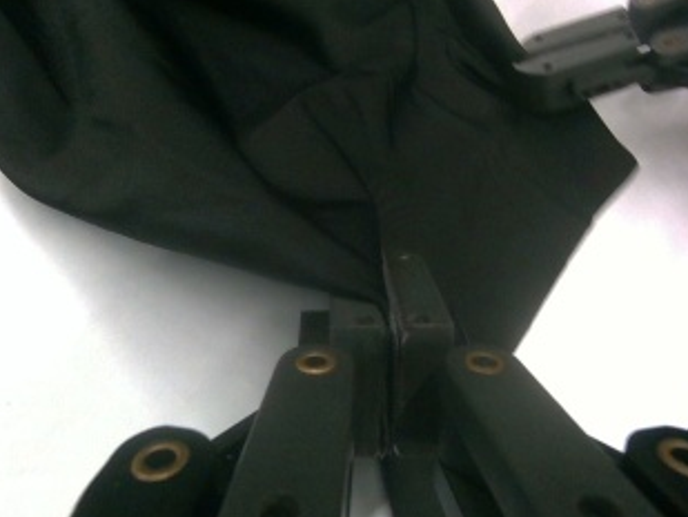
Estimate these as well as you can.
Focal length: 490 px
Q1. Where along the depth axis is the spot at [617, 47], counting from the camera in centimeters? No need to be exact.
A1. 18cm

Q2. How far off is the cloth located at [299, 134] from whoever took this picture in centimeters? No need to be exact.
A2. 16cm

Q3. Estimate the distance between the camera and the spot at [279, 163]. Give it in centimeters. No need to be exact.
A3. 15cm

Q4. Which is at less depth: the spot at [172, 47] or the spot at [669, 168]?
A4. The spot at [172, 47]

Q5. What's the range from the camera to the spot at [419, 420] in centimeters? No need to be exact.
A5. 8cm

